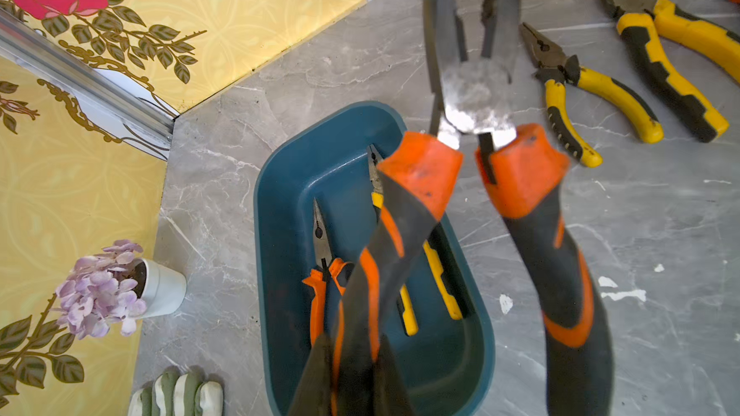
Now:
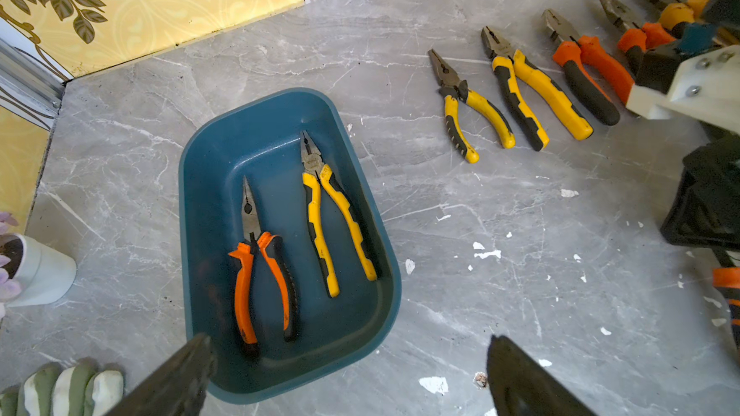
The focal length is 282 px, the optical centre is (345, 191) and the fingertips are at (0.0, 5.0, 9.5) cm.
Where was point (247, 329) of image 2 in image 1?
[323, 361]
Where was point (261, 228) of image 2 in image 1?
[332, 253]
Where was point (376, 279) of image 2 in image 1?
[461, 319]
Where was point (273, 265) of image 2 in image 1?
[345, 294]
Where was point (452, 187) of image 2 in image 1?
[562, 201]
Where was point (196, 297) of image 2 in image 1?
[272, 323]
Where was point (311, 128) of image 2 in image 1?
[379, 141]
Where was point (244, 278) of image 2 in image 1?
[318, 306]
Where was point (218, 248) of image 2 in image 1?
[292, 273]
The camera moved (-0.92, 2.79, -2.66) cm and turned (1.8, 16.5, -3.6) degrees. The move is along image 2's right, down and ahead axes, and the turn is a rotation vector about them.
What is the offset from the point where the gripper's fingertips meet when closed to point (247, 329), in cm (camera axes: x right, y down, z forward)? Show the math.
In image 1: (323, 361)
Lens distortion: small
Corrected for the turn = (323, 361) rotated by (-1.8, -16.5, 3.6) degrees = (223, 382)
Shift in y = 382 - 329 = 53 px
Pixels from centre = 382 - 191 = 191 px
Depth = (focal length * move down - pixels from centre * move ahead) / shift = (282 * 2.79 - 191 * (-2.66)) / 53 = (786.78 - (-508.06)) / 53 = 1294.84 / 53 = 24.4 cm
Right of the camera: about -8.5 cm
Down from the camera: about 11.3 cm
From the fingertips = (right, down, depth) - fingertips = (-8.5, 11.3, 24.4) - (0.0, 5.0, 9.5) = (-8.5, 6.3, 14.9) cm
Would closing now pinch that exact spot? no
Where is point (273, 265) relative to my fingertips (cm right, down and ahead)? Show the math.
In image 1: (345, 294)
Lens distortion: small
Corrected for the turn = (345, 294) rotated by (-1.8, -16.5, 3.6) degrees = (254, 306)
Shift in y = 306 - 265 = 41 px
Pixels from centre = 306 - 191 = 115 px
Depth = (focal length * move down - pixels from centre * move ahead) / shift = (282 * 2.79 - 115 * (-2.66)) / 41 = (786.78 - (-305.9)) / 41 = 1092.68 / 41 = 26.7 cm
Right of the camera: about -6.8 cm
Down from the camera: about 6.5 cm
From the fingertips = (right, down, depth) - fingertips = (-6.8, 6.5, 26.7) - (0.0, 5.0, 9.5) = (-6.8, 1.5, 17.2) cm
Would closing now pinch that exact spot? no
